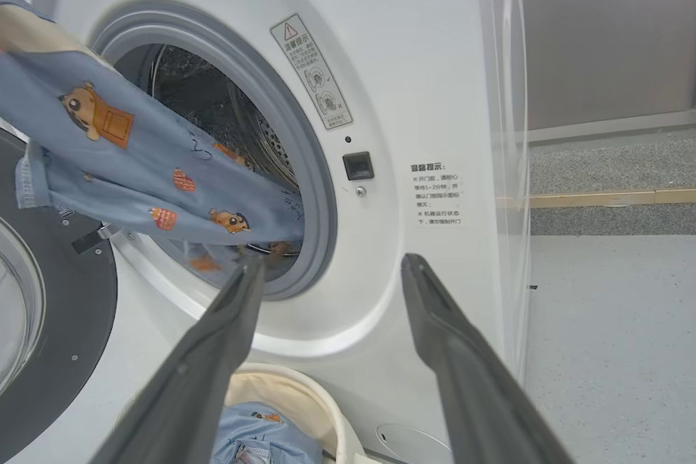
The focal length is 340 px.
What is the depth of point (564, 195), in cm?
79.8
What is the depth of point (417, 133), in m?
0.219
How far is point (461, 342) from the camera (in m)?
0.072
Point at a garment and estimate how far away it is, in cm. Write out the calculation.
Location: (120, 163)
Edges: (21, 206), (117, 72)
Size in pixels = √((117 - 21)² + (206 - 72)²) = 165 px
Physical size ≈ 12.2 cm
Depth = focal length · physical size / size in pixels = 340 · 12.2 / 165 = 25.1 cm
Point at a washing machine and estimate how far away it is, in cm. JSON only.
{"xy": [343, 69], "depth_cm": 23.2}
